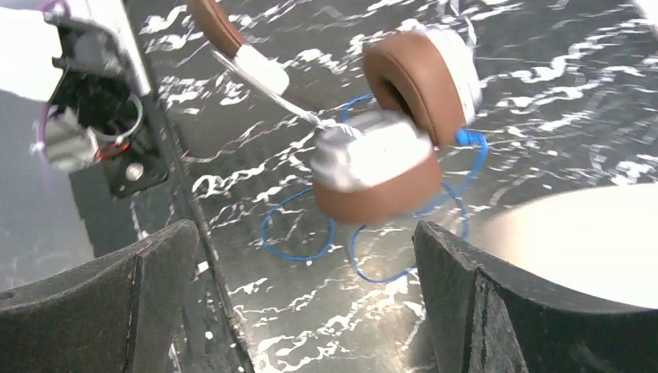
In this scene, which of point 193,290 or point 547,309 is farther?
point 193,290

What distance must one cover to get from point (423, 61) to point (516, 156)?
355 millimetres

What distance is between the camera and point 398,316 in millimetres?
439

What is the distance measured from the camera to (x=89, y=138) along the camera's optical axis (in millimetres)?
480

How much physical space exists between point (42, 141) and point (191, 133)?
0.612ft

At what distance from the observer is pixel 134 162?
473mm

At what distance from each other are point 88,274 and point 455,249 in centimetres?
9.4

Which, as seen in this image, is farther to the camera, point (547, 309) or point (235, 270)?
point (235, 270)

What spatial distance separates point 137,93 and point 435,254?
0.50m

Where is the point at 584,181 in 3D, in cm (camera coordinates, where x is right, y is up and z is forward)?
(32.8, 0.7, 49.8)

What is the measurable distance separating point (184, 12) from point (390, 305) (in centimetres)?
48.3

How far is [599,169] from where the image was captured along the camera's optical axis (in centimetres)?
50.4

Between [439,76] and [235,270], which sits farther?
[235,270]

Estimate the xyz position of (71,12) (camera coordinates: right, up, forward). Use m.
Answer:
(-0.364, 0.246, 0.534)

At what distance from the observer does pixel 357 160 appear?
20.4 centimetres

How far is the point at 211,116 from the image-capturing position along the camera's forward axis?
499mm

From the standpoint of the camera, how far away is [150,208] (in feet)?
1.51

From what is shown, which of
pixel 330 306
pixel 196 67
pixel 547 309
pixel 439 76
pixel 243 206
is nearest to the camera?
pixel 547 309

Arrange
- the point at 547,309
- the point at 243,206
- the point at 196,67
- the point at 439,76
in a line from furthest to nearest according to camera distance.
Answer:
the point at 196,67 > the point at 243,206 > the point at 439,76 > the point at 547,309

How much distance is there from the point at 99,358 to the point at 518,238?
0.32 metres

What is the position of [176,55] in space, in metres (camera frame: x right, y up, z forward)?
(-0.208, 0.180, 0.523)

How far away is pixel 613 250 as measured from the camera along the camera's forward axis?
0.823ft

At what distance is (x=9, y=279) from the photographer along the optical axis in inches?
16.91
